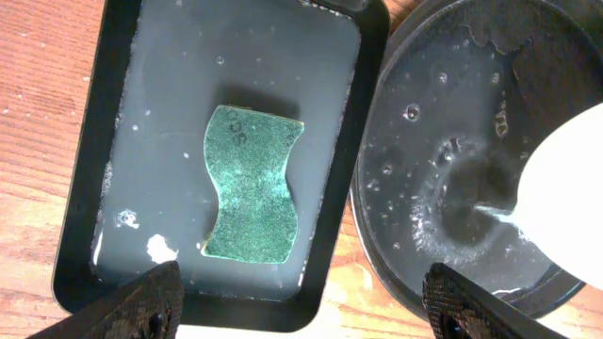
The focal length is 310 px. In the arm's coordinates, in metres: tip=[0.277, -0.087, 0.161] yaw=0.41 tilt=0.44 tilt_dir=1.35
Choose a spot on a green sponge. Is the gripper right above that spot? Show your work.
Green sponge: pixel (252, 137)
Where the gripper would land: (253, 194)
Gap right in the image ≈ -0.001 m
Gap up in the image ≈ 0.043 m
Image right, in the arm's axes = (cos(yaw), sin(yaw)) = (cos(0.41), sin(0.41)) = (0.917, 0.399)
Image up, in the arm's axes = (-sin(yaw), cos(yaw)) = (-0.399, 0.917)
Move = gap right × image right + gap up × image up = -0.001 × (0.917, 0.399) + 0.043 × (-0.399, 0.917) = (-0.018, 0.039) m
New position = tip + move = (0.277, -0.087) + (-0.018, 0.039) = (0.259, -0.048) m
Length of the move = √((-0.018)² + 0.039²) = 0.043 m
Lined up (within 0.02 m)? 0.043 ≥ 0.02, so no
